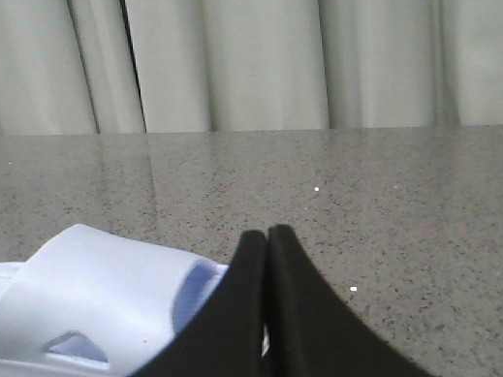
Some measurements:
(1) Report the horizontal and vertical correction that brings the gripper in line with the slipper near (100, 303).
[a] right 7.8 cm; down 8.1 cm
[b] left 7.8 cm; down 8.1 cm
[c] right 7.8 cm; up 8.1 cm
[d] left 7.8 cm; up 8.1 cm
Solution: b
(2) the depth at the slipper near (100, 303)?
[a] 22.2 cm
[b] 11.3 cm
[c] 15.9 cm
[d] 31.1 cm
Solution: a
